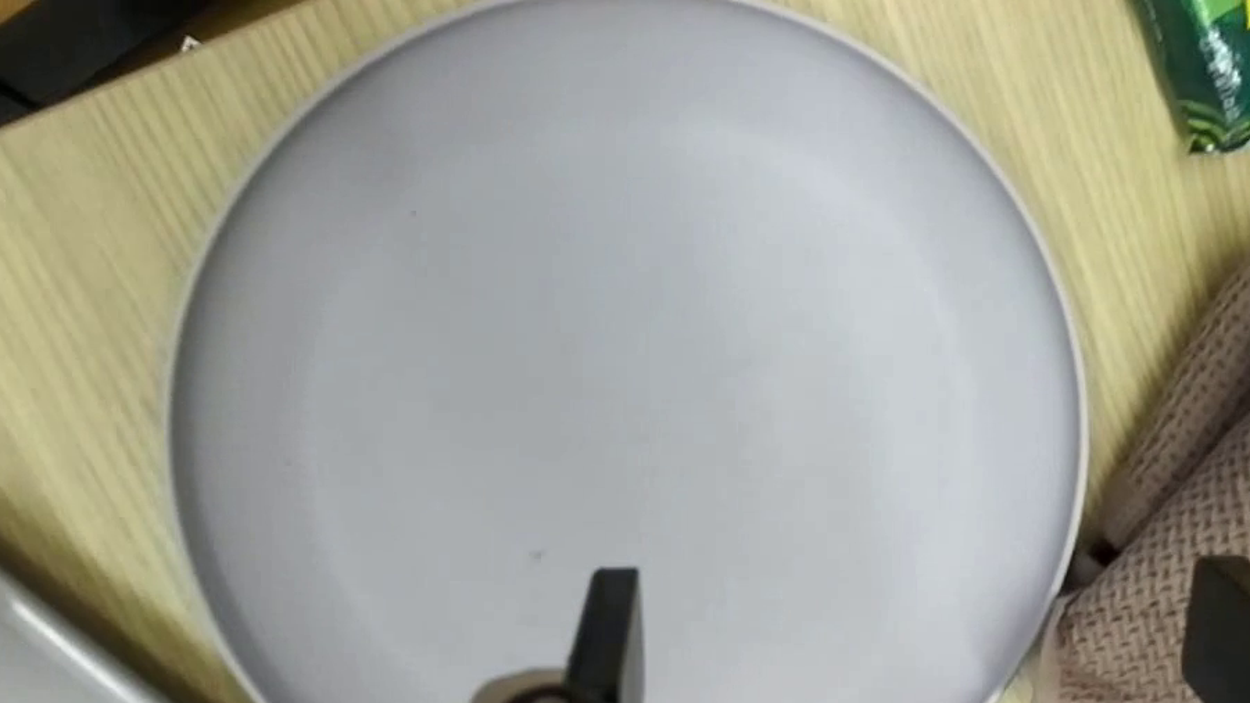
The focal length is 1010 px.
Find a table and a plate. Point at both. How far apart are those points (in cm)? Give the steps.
Table: at (35, 359), depth ≈ 28.5 cm
Plate: at (633, 387), depth ≈ 30.1 cm
Offset in the image plane ≈ 16.7 cm
Depth offset = 30.1 − 28.5 = 1.6 cm
Straight-line distance = √(offset in the image plane² + depth offset²) = √(16.7² + 1.6²) = 16.8 cm
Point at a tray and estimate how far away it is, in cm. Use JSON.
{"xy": [22, 608], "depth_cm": 28.1}
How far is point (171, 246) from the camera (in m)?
0.282
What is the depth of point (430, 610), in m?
0.309
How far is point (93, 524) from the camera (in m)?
0.297
